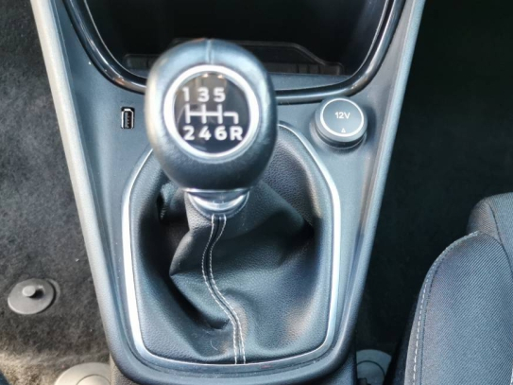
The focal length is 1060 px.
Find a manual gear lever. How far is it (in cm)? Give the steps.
Pixel: (212, 121)
Edges: (198, 40), (225, 212)
Apparent span = √((225 - 198)² + (212 - 40)²) = 174 px
True span ≈ 8.0 cm
Distance = focal length × true span / apparent span = 1060 × 8.0 / 174 = 48.7 cm
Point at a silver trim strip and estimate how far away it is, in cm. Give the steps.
Pixel: (220, 366)
Edges: (129, 317), (339, 251)
Apparent span = √((339 - 129)² + (317 - 251)²) = 220 px
True span ≈ 12.6 cm
Distance = focal length × true span / apparent span = 1060 × 12.6 / 220 = 60.7 cm
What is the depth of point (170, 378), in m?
0.604
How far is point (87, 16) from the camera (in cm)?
64.8
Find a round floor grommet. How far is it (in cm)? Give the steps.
Pixel: (31, 296)
Edges: (7, 304), (56, 289)
Apparent span = √((56 - 7)² + (304 - 289)²) = 51 px
True span ≈ 4.3 cm
Distance = focal length × true span / apparent span = 1060 × 4.3 / 51 = 89.4 cm
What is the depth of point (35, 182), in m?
0.935
